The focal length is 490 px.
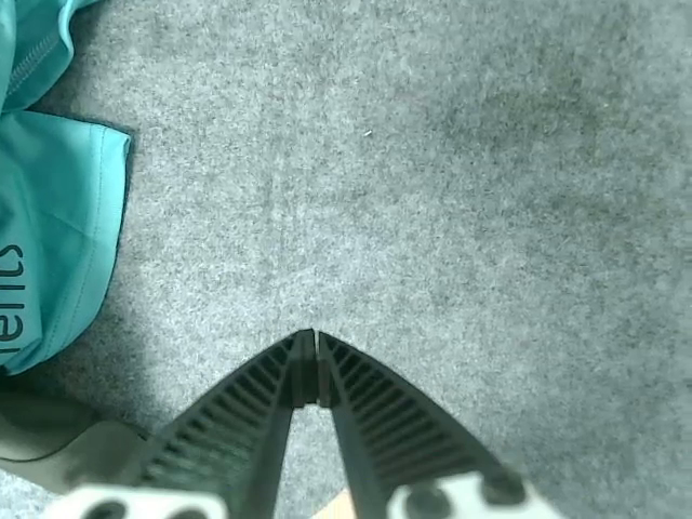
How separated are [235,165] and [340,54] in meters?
0.061

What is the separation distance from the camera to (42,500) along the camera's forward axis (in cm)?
23.4

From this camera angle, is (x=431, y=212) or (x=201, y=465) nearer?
(x=201, y=465)

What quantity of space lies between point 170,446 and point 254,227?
0.434 ft

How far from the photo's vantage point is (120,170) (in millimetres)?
204

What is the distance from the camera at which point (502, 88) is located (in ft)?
0.627

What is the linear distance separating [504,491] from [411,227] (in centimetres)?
13.7

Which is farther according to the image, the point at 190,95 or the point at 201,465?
the point at 190,95

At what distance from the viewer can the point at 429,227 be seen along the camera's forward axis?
0.665 ft

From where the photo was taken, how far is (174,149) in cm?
20.5

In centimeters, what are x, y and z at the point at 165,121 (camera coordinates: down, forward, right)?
(-5.4, 20.2, -7.0)

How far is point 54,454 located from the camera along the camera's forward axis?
0.585 feet

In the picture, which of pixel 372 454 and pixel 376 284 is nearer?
pixel 372 454

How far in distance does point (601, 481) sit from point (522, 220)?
130 millimetres

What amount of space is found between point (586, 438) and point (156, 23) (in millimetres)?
255

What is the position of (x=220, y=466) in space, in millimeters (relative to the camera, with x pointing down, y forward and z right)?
(36, 83, -20)

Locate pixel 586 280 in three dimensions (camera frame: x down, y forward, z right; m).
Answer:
(0.012, 0.210, 0.106)

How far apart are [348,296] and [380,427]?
116 millimetres

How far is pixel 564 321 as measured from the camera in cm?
21.2

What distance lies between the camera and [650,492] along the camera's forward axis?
0.230m

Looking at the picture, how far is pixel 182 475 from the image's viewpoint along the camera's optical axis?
0.266 feet
